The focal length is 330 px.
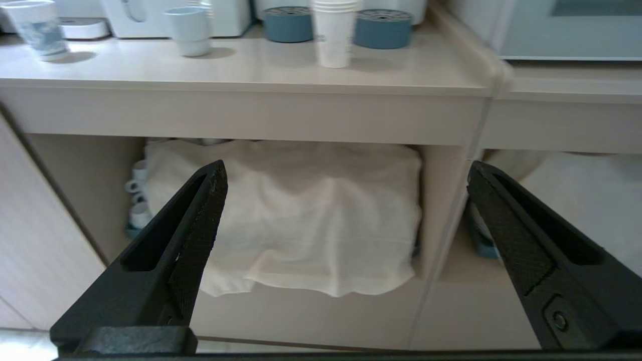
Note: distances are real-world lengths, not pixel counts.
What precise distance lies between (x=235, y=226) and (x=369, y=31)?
54.6cm

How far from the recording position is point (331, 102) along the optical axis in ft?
1.684

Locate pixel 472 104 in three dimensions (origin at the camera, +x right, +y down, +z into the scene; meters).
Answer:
(0.233, -0.121, 0.500)

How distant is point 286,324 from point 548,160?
0.792m

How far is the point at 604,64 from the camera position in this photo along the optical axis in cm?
55.9

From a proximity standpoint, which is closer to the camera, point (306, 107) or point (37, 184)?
point (306, 107)

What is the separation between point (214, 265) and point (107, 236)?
0.289 metres

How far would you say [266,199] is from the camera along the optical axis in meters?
0.784

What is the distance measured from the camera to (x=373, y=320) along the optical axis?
0.909m

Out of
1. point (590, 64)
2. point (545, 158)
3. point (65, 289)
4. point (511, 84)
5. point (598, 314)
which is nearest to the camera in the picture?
point (598, 314)

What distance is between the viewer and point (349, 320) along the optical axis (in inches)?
36.16

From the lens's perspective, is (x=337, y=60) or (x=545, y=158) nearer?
(x=337, y=60)

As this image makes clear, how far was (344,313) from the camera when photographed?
0.898 metres

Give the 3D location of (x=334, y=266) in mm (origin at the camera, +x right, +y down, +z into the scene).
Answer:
(32, 201, 787)

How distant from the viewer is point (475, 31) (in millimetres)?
624

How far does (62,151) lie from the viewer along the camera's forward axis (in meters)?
0.689

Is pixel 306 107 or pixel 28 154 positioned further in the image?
pixel 28 154

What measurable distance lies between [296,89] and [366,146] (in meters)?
0.379

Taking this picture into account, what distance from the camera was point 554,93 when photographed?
1.546 feet

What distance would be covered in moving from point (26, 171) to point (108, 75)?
0.298 metres

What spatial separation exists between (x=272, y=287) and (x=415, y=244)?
1.256ft

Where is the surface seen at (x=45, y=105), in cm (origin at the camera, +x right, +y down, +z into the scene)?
(-47.9, -13.5, 56.3)

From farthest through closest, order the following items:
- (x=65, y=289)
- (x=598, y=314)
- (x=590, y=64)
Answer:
(x=65, y=289), (x=590, y=64), (x=598, y=314)
